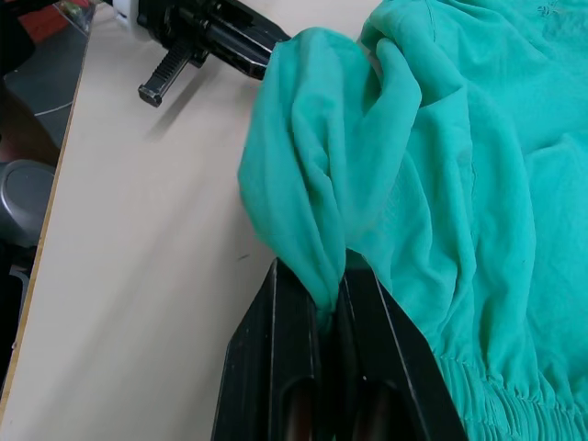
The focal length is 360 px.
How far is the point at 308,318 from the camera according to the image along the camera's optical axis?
6.3cm

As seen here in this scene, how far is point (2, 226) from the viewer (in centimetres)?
34.5

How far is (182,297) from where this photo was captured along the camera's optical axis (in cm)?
18.9

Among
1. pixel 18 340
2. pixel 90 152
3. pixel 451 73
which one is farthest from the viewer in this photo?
pixel 90 152

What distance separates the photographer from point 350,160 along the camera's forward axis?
0.093 metres

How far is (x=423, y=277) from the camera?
4.33 inches

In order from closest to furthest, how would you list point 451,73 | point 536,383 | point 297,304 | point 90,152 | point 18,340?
point 297,304
point 536,383
point 451,73
point 18,340
point 90,152

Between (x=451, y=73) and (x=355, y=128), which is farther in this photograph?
(x=451, y=73)

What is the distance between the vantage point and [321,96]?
0.093m

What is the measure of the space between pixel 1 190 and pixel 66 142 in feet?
0.529

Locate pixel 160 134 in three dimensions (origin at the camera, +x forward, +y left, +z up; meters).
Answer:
(0.249, 0.093, 0.058)

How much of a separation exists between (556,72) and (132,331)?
25.5 cm

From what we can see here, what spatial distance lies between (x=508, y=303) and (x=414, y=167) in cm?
5.3

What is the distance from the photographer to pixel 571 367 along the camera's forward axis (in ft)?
0.356

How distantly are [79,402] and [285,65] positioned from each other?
0.568ft

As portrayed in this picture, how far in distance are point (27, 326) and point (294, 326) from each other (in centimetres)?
18.6

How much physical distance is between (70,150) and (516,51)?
0.273 meters

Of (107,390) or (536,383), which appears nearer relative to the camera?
(536,383)

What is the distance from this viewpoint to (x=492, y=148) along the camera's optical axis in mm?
136

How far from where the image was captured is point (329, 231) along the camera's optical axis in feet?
0.239

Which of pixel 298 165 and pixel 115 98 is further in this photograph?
pixel 115 98

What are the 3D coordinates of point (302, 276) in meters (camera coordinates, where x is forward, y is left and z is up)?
(0.069, -0.002, -0.011)

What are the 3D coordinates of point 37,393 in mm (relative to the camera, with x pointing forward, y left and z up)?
(167, 121, -83)
